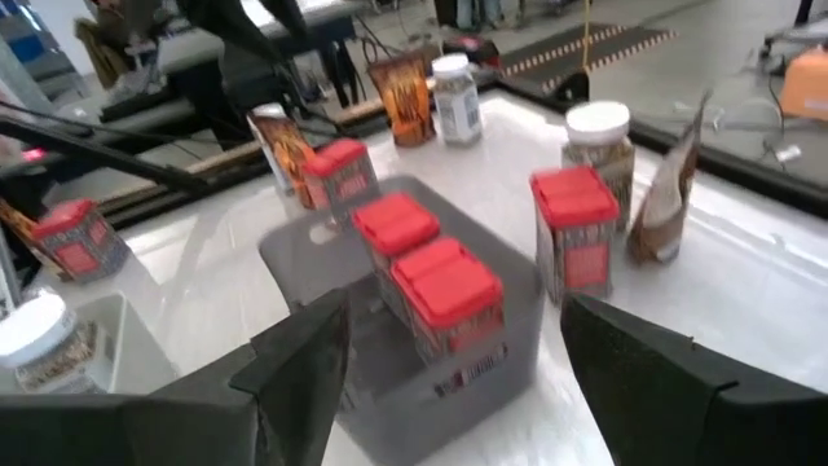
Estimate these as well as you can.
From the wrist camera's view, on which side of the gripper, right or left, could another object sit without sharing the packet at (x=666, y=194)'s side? left
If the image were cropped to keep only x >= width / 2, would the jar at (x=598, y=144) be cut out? no
